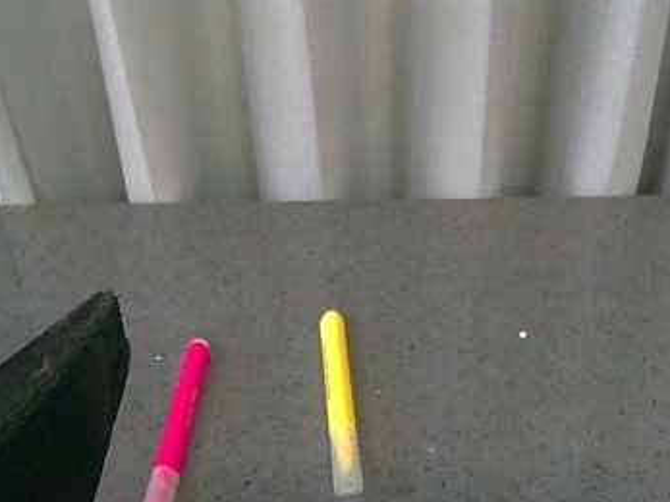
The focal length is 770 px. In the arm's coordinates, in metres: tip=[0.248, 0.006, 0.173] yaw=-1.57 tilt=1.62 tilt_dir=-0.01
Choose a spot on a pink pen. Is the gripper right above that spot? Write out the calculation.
Pink pen: pixel (174, 446)
Where the gripper would land: below the picture
Error right in the picture: about -0.121 m
Error up in the picture: about 0.221 m
Picture right, in the arm's axes = (cos(yaw), sin(yaw)) = (cos(-1.57), sin(-1.57)) = (0.001, -1.000)
Picture up, in the arm's axes = (-sin(yaw), cos(yaw)) = (1.000, 0.001)
Move = error right * picture right + error up * picture up = -0.121 * (0.001, -1.000) + 0.221 * (1.000, 0.001) = (0.221, 0.121) m
Goal = tip + move = (0.248, 0.006) + (0.221, 0.121) = (0.469, 0.127) m
Length of the move = sqrt(0.221^2 + 0.121^2) = 0.252 m
Lined up (within 0.02 m)? 0.252 >= 0.02, so no
